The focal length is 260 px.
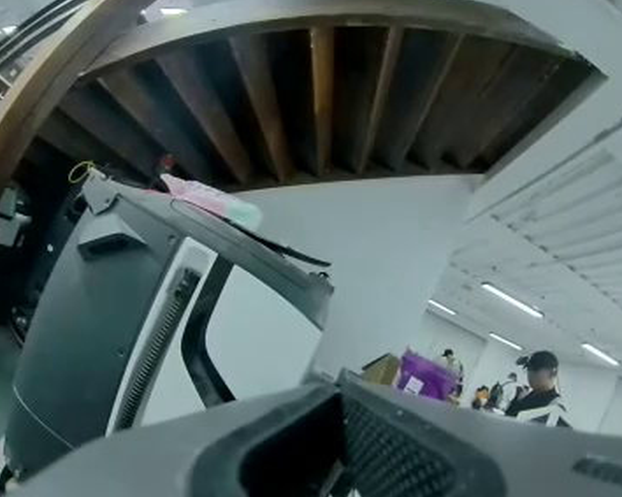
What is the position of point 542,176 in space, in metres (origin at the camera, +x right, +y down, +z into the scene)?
(1.517, -0.494, 1.359)

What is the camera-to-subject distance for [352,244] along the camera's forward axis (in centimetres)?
182.0

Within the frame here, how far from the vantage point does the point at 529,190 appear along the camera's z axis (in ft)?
5.186

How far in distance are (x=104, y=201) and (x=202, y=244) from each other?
252 mm

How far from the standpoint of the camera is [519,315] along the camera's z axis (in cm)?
374.5

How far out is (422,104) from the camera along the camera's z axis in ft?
3.831

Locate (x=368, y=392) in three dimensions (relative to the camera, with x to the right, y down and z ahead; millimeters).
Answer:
(22, 57, 95)

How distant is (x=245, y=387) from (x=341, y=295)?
129.3 cm

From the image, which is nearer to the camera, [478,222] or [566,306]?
[478,222]

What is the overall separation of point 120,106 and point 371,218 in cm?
161.3

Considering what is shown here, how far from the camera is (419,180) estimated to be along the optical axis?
6.195 ft

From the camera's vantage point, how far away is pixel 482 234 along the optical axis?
9.122ft

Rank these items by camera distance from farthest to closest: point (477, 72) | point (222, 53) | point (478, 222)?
point (478, 222) → point (477, 72) → point (222, 53)

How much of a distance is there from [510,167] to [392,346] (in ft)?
4.899

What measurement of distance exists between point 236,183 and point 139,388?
65.41 inches

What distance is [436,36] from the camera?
31.61 inches

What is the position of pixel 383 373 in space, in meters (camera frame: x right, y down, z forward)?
(0.352, 0.616, 1.194)

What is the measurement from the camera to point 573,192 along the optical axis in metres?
1.491

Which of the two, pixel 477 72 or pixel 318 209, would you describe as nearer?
pixel 477 72

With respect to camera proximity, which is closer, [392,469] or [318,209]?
[392,469]

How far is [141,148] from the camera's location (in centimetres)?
135.6

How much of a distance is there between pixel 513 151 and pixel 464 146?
13.62 inches

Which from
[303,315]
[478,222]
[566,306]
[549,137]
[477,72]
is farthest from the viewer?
[566,306]
